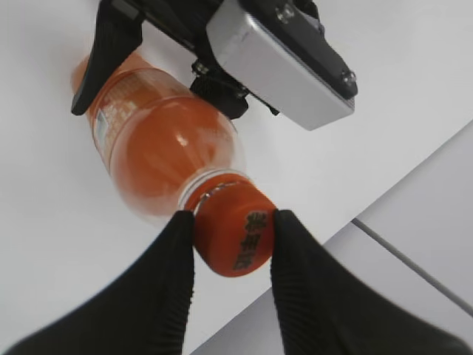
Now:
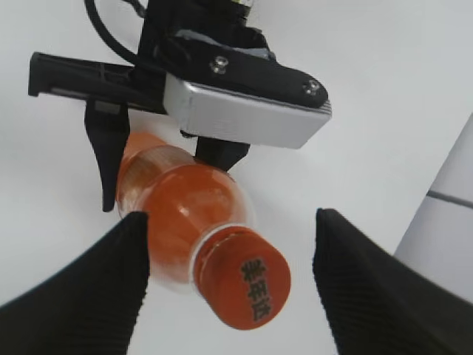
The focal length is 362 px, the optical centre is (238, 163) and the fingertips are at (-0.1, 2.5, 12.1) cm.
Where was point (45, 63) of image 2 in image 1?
out of view
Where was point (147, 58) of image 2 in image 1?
out of view
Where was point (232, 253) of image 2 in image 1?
[241, 198]
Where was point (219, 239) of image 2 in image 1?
[223, 182]
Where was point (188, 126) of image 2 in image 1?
[228, 61]
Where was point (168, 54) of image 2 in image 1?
out of view
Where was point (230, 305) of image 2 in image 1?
[221, 249]
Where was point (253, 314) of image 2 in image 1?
[235, 263]
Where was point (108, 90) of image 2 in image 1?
out of view
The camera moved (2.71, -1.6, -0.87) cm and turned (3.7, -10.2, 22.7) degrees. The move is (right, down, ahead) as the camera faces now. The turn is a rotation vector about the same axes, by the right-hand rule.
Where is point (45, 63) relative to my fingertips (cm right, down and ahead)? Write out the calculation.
Match in image 1: out of view, so can't triangulate
Depth by eye ≈ 18.9 cm
Right of the camera = (x - centre x) · depth / focal length = (45 - 238) · 18.9 / 362 = -10.1 cm
Down from the camera = (y - centre y) · depth / focal length = (63 - 163) · 18.9 / 362 = -5.2 cm
From the fingertips = (right, down, depth) - fingertips = (-10.1, -5.2, 18.9) - (-0.1, 2.5, 12.1) = (-10.0, -7.7, 6.8) cm
Would closing now pinch that exact spot? no
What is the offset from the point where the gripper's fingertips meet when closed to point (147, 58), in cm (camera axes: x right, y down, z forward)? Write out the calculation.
Match in image 1: out of view, so can't triangulate
Depth by eye ≈ 18.7 cm
Right of the camera = (x - centre x) · depth / focal length = (147 - 238) · 18.7 / 362 = -4.7 cm
Down from the camera = (y - centre y) · depth / focal length = (58 - 163) · 18.7 / 362 = -5.4 cm
From the fingertips = (right, down, depth) - fingertips = (-4.7, -5.4, 18.7) - (-0.1, 2.5, 12.1) = (-4.6, -7.9, 6.6) cm
Would closing now pinch that exact spot? no
